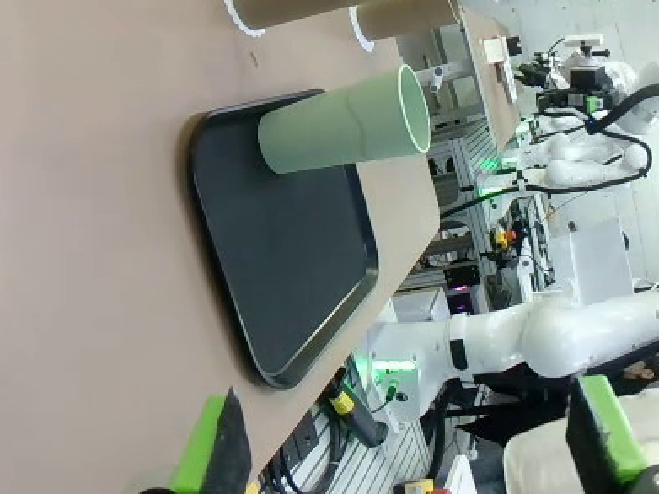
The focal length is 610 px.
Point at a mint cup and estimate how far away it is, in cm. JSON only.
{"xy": [368, 120], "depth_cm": 55.2}
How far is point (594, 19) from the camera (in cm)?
500.0
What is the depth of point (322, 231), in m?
0.703
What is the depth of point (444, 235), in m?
2.988
